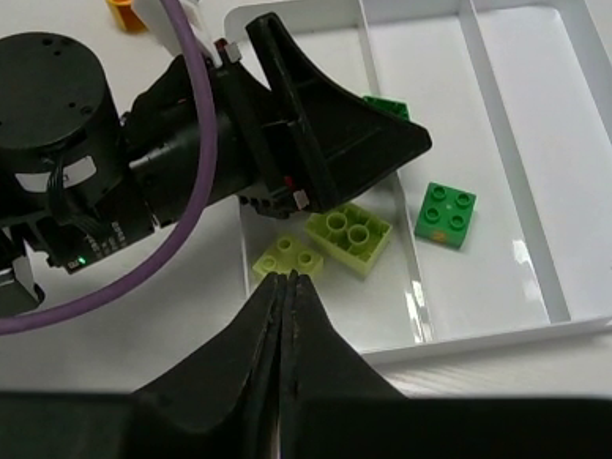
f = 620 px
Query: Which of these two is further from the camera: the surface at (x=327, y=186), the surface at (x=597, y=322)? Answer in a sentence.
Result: I'd go with the surface at (x=597, y=322).
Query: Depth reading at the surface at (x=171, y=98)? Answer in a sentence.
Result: The depth is 285 mm.
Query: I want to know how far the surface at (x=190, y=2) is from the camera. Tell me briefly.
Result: About 295 mm from the camera.
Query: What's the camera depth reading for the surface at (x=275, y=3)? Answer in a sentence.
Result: I'd estimate 449 mm.
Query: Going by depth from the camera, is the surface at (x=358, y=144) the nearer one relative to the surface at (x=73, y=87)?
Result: No
